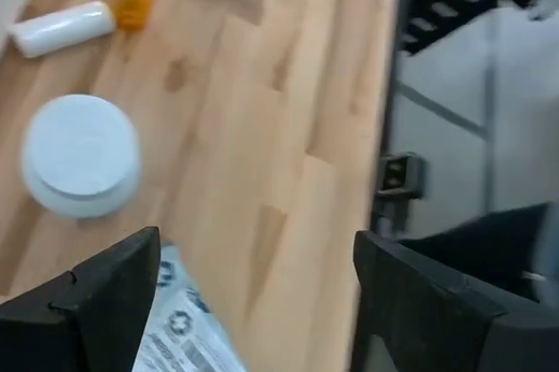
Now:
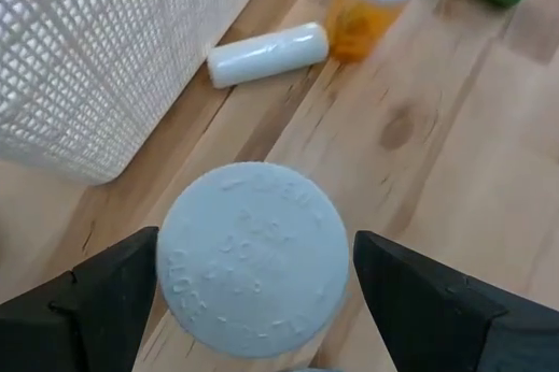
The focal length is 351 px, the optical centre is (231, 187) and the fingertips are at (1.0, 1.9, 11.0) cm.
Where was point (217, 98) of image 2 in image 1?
[29, 67]
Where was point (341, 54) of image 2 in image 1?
[126, 25]
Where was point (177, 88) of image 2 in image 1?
out of view
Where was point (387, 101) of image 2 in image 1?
[166, 58]
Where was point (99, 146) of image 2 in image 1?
out of view
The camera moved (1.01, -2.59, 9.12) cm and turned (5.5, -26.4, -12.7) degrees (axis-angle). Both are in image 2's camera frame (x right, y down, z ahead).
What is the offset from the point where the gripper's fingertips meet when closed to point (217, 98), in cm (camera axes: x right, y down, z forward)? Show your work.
Match in image 1: (29, 67)
Lens distortion: small, but the parallax is too slight for a reliable depth
Depth by eye ~ 24.0 cm
Right of the camera = (x - centre x) * depth / focal length = (217 - 231) * 24.0 / 351 = -1.0 cm
Down from the camera = (y - centre y) * depth / focal length = (98 - 187) * 24.0 / 351 = -6.1 cm
Offset = (right, down, depth) - fingertips = (-1.0, -6.1, 24.0) - (1.0, 1.9, 11.0) = (-2.0, -8.0, 13.0) cm
Would closing now pinch that exact spot? no
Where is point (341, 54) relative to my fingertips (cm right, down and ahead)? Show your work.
Match in image 1: (126, 25)
Lens distortion: small, but the parallax is too slight for a reliable depth
Depth by eye ~ 23.9 cm
Right of the camera ~ 7.6 cm
Down from the camera ~ -9.2 cm
Offset = (right, down, depth) - fingertips = (7.6, -9.2, 23.9) - (1.0, 1.9, 11.0) = (6.6, -11.1, 12.9) cm
Would closing now pinch that exact spot? no
